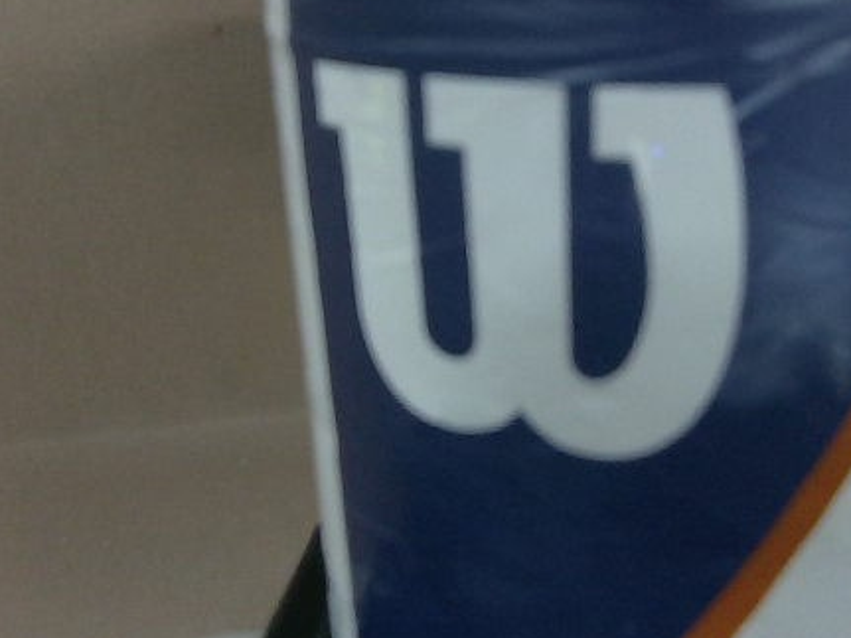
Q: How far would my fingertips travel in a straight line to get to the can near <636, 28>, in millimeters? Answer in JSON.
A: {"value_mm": 96}
